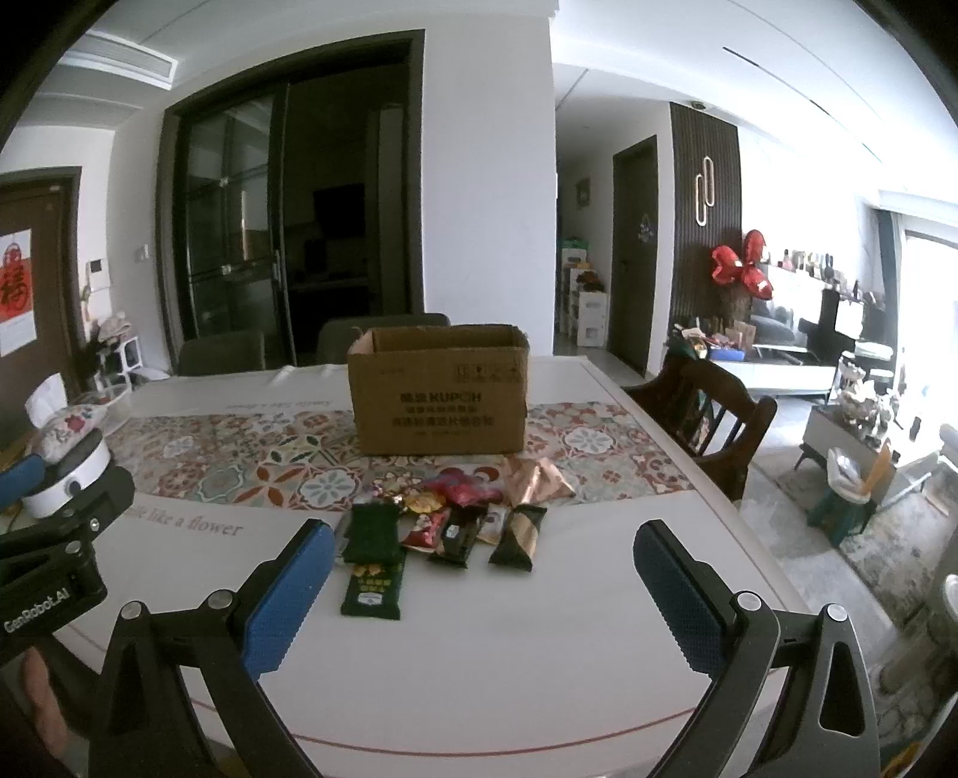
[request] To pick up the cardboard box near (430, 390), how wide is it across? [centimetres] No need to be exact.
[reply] 23 centimetres
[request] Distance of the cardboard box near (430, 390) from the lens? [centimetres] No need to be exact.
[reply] 46 centimetres
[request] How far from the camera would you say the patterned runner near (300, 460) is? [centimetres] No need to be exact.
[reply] 49 centimetres
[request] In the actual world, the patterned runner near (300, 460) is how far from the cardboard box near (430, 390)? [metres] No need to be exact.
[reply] 0.23 metres
